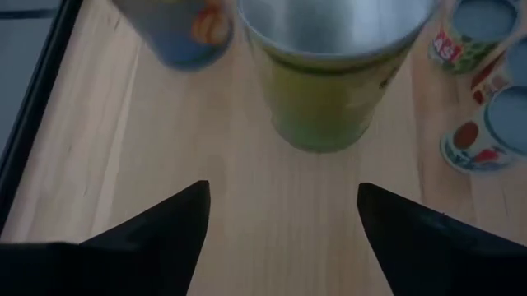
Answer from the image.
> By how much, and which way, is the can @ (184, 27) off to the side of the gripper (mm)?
My estimate is 60 millimetres left.
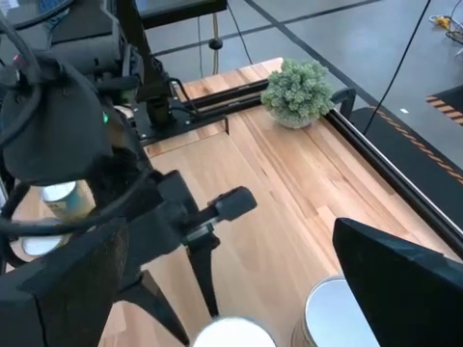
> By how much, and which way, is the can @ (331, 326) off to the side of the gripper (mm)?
My estimate is 78 millimetres right.
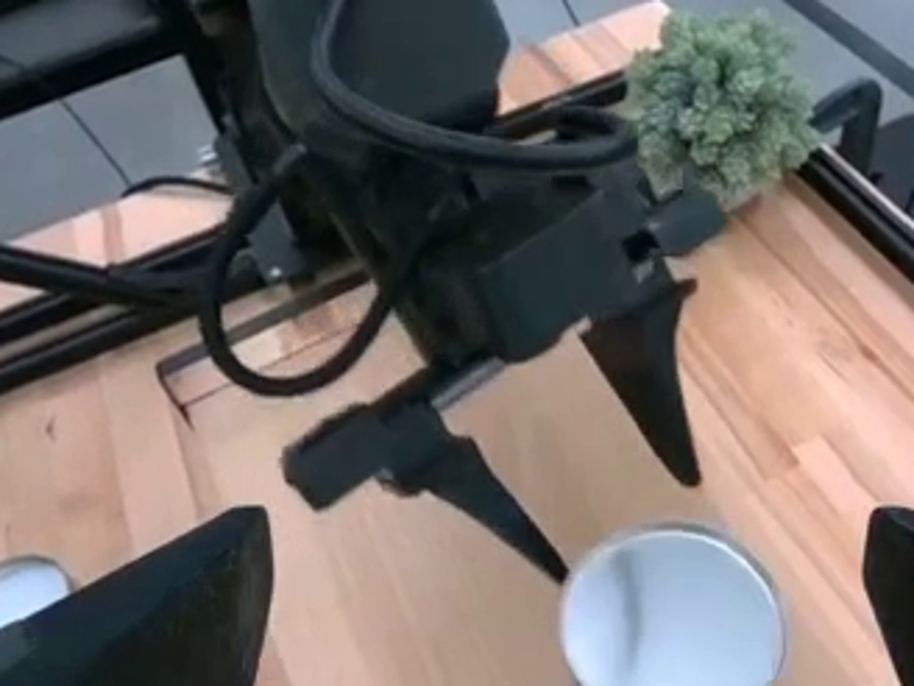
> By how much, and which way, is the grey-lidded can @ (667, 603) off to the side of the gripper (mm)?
My estimate is 40 millimetres right.
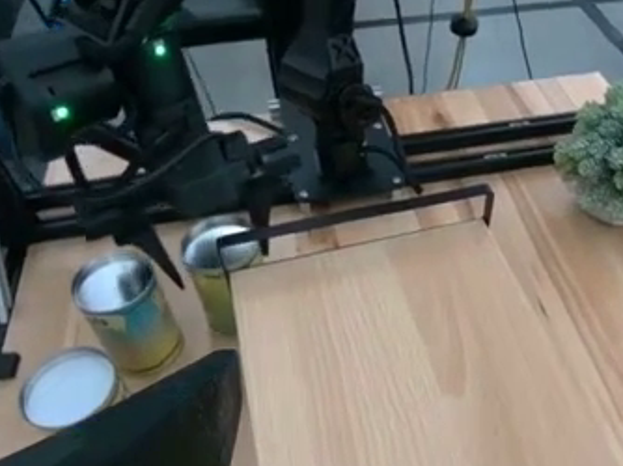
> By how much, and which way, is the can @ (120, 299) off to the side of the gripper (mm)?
My estimate is 234 millimetres left.
